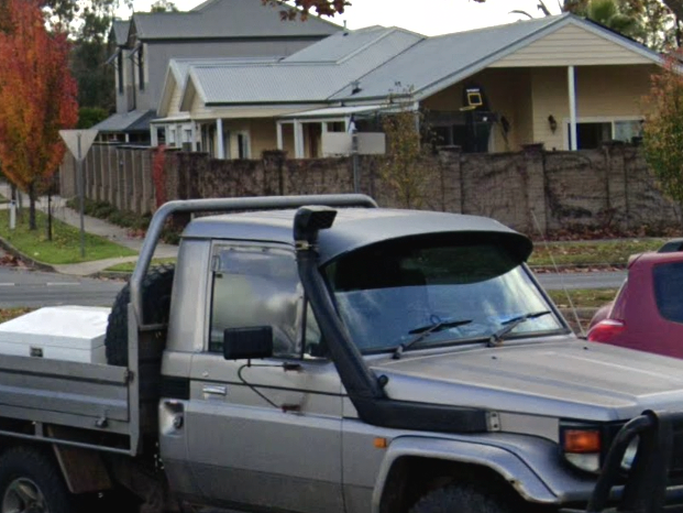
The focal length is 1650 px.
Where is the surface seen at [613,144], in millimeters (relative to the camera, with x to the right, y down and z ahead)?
(6705, -2754, 40772)

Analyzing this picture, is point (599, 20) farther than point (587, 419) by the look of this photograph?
Yes

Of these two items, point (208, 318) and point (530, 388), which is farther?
point (208, 318)

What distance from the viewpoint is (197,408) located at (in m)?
8.28

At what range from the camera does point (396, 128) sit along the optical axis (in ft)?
117

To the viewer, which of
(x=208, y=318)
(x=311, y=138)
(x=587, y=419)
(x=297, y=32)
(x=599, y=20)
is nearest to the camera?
(x=587, y=419)

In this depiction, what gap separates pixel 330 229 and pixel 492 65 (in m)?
37.1

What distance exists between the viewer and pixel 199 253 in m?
8.55

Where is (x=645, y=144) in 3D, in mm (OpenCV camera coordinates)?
(7015, -2579, 38162)

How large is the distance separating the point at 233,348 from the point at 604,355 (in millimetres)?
1770

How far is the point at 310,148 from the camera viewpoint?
177ft

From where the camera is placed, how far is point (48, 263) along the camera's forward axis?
36.9 m

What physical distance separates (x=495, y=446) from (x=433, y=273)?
4.47 ft

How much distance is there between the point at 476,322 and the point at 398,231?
1.91 ft

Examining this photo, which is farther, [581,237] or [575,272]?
[581,237]

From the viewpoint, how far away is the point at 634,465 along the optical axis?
667cm

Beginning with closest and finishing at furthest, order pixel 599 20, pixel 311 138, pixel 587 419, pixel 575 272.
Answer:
1. pixel 587 419
2. pixel 575 272
3. pixel 311 138
4. pixel 599 20

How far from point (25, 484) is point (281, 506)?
6.41ft

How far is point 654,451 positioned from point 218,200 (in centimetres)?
360

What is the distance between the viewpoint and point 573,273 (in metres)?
31.4

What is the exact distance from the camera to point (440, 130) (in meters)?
47.0

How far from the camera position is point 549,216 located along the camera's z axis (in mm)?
40075

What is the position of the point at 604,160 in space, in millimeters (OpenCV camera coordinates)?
(6433, -2354, 40417)
